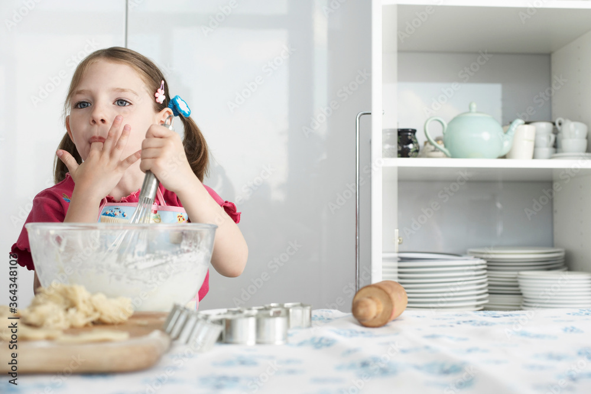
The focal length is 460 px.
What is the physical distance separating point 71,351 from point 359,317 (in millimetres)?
276

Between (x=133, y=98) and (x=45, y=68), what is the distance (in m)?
0.98

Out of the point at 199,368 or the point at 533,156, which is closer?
the point at 199,368

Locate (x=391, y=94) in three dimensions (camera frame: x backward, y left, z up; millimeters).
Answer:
(-1246, -258, 276)

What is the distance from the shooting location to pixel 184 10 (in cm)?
167

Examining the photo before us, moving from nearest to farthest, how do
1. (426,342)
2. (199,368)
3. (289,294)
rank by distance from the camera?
(199,368)
(426,342)
(289,294)

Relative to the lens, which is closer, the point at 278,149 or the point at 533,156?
the point at 533,156

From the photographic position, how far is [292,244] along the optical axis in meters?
1.65

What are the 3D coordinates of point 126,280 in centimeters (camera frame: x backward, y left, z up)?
(-43, 16, -8)

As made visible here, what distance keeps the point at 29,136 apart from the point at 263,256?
0.96 metres

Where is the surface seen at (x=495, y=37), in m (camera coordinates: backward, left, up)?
(-1.40, -0.61, 0.48)

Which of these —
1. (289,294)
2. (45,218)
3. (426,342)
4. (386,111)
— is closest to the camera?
(426,342)

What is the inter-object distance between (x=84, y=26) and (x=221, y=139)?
0.66 meters

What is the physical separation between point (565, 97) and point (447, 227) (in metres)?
0.54

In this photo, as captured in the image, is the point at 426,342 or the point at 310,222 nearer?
the point at 426,342

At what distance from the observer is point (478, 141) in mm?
1195

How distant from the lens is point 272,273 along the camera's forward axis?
1.64 meters

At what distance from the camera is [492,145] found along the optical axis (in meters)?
1.20

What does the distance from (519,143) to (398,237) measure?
0.41 m

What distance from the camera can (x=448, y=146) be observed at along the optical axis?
124cm

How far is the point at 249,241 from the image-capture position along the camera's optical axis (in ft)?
5.36

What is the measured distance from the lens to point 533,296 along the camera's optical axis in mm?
1213

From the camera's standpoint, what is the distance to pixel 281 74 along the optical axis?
5.48 ft
